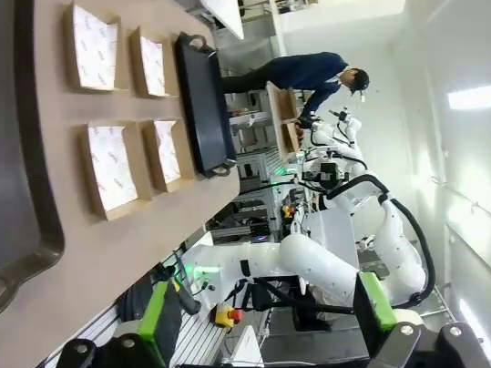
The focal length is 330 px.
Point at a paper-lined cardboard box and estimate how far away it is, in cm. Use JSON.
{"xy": [96, 57], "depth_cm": 45.5}
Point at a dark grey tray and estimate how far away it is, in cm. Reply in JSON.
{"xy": [27, 242], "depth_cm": 29.1}
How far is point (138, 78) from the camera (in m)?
0.575
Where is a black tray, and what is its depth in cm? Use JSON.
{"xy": [197, 60], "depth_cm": 87.7}
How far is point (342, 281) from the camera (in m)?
0.918
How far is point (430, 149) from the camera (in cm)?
378.1
